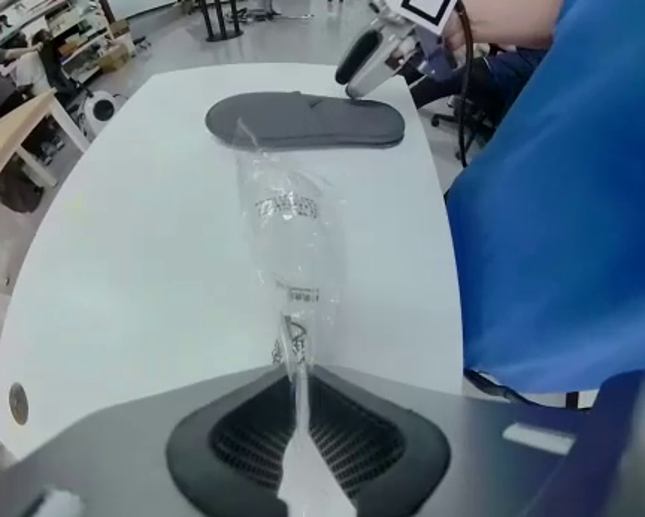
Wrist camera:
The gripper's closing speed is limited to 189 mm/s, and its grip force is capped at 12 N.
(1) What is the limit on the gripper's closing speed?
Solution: The closing speed is limited to 189 mm/s.
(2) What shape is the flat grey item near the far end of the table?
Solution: It is a long, flat shape with rounded ends.
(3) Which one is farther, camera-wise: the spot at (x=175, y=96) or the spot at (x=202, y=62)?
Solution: I think the spot at (x=202, y=62).
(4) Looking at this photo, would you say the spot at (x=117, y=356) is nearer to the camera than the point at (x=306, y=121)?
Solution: Yes
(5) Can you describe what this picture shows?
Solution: A gripper's wrist camera looks over a table holding a flat grey item and a clear plastic bag, with another handheld device, a blue chair-like surface and a cluttered workspace around it.
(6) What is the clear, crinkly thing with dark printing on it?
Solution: A plastic bag
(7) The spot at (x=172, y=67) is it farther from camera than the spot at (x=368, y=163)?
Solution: Yes
